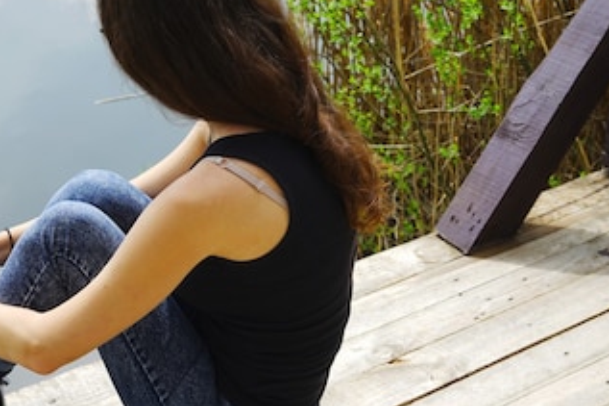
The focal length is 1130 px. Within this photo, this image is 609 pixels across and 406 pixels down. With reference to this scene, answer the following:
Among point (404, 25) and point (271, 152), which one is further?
point (404, 25)

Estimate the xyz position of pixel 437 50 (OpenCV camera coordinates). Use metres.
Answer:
(0.34, -0.39, 2.87)

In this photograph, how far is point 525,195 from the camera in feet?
8.10

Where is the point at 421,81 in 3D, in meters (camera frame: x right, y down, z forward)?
(0.33, -0.34, 3.16)

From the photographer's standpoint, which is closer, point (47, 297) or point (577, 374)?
point (47, 297)

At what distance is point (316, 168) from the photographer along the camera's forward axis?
4.68 ft

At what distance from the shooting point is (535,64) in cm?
309

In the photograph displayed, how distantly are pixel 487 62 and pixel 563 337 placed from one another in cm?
113

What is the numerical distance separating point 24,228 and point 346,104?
161 cm

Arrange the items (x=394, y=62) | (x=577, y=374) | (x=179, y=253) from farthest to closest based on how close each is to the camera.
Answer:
(x=394, y=62), (x=577, y=374), (x=179, y=253)

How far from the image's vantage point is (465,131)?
125 inches

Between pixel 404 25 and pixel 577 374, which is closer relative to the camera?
pixel 577 374

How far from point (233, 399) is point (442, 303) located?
2.54ft

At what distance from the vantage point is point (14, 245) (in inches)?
67.0

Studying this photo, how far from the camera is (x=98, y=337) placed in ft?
4.51

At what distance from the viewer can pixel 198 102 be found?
137cm

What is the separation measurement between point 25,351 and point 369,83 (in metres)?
1.71

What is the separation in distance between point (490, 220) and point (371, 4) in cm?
74

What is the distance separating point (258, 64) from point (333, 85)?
192cm

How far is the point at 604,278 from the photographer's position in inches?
93.0

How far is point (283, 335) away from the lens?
152cm

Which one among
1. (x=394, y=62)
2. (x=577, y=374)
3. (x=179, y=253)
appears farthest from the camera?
(x=394, y=62)

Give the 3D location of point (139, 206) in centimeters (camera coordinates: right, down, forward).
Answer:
(-25, 1, 170)
